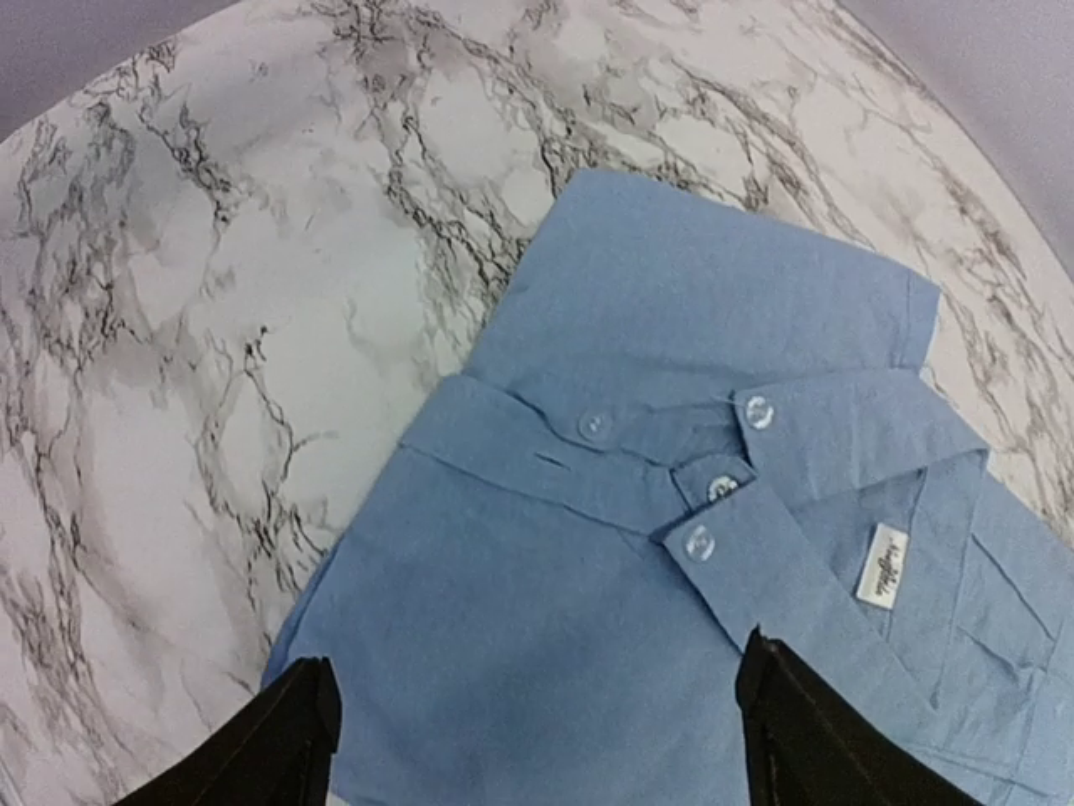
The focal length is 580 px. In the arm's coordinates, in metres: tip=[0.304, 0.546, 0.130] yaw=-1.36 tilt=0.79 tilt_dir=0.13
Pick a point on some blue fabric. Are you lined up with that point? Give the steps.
Blue fabric: at (516, 620)
Where the gripper would land if lowered straight down: (503, 643)
Offset right in the image ≈ 0.005 m
Offset up in the image ≈ 0.007 m
Image right, in the arm's axes = (cos(yaw), sin(yaw)) = (cos(-1.36), sin(-1.36)) = (0.209, -0.978)
Image up, in the arm's axes = (-sin(yaw), cos(yaw)) = (0.978, 0.209)
Move = offset right · image right + offset up · image up = 0.005 · (0.209, -0.978) + 0.007 · (0.978, 0.209) = (0.008, -0.003) m
Target = tip + move = (0.304, 0.546) + (0.008, -0.003) = (0.312, 0.543) m
Distance to move = √(0.008² + (-0.003)²) = 0.009 m
Lined up (within 0.02 m)? 0.009 < 0.02, so yes
